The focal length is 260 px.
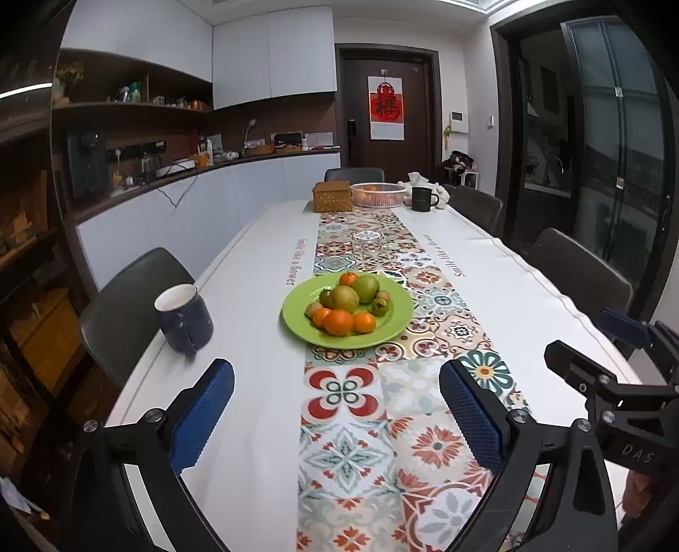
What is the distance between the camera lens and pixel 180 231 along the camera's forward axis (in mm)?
1206

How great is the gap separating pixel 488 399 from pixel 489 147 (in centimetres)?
234.5

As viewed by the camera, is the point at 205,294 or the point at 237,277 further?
the point at 237,277

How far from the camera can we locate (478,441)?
71 mm

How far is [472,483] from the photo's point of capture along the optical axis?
183mm

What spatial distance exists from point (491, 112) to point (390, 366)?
2.268m

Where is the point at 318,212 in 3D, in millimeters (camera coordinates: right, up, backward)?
(-75, 314, -1049)

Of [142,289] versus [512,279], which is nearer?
[142,289]

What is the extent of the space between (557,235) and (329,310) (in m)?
0.652

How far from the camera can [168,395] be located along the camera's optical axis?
0.295 metres

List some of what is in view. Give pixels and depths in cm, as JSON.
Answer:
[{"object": "fruits", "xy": [349, 304], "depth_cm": 41.5}, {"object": "table", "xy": [263, 263], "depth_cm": 64.8}, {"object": "green plate", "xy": [395, 327], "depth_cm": 38.4}]

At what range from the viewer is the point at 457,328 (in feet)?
1.293

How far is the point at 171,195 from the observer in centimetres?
109.3

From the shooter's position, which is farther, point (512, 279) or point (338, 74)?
point (338, 74)

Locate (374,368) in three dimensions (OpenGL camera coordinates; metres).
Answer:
(0.052, -0.107, -0.340)

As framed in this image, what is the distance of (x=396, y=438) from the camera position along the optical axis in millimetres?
247

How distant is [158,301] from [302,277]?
31.0 cm

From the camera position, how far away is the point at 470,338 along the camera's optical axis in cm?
37.1
